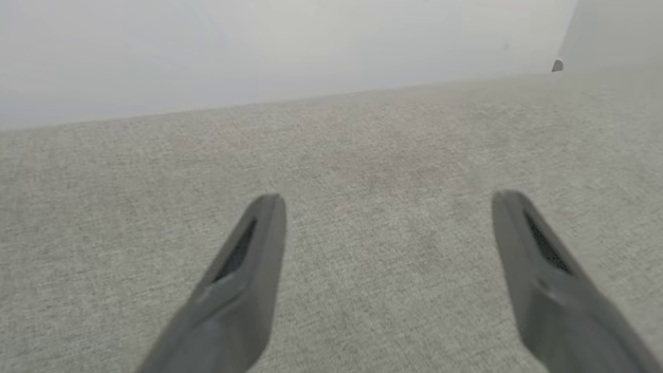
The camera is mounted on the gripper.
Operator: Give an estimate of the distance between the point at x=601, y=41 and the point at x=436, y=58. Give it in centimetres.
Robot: 42.8 centimetres.
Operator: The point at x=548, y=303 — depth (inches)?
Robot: 2.9 inches.
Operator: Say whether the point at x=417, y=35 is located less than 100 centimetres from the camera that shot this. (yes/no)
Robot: Yes.
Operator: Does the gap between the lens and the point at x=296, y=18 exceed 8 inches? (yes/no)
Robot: Yes.
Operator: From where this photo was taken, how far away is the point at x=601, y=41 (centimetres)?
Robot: 82.8 centimetres.
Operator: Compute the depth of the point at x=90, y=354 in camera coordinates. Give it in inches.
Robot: 7.1 inches.
